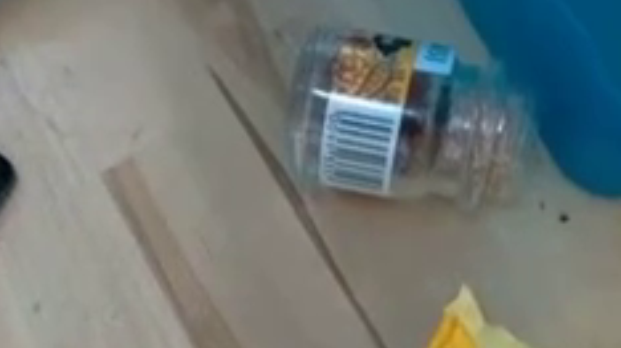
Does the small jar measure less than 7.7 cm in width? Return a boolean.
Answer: true
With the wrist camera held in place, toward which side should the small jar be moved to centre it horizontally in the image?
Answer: left
